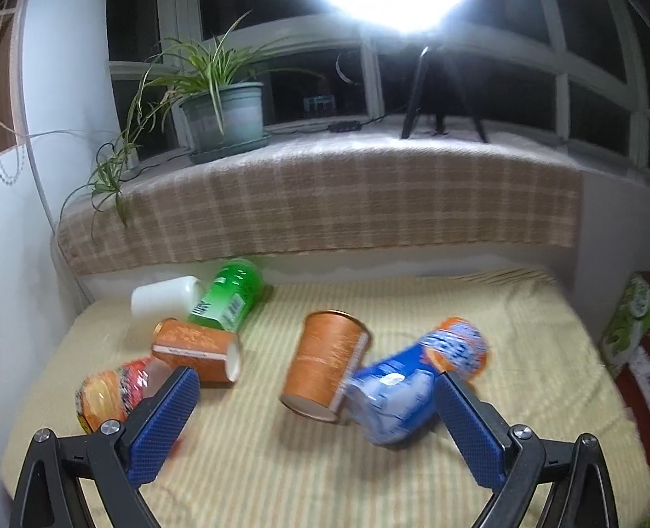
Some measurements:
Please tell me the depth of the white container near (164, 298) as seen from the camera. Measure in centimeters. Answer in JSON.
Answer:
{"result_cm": 31.5}
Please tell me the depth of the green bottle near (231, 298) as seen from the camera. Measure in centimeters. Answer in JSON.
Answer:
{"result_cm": 31.8}
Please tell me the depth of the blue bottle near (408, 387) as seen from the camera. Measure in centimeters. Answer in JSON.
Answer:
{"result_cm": 18.2}
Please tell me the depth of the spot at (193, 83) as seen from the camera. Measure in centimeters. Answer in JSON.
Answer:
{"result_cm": 34.3}
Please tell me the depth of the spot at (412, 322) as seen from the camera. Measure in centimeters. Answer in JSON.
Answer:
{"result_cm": 32.0}
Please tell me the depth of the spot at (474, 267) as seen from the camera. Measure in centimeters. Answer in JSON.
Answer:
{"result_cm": 37.0}
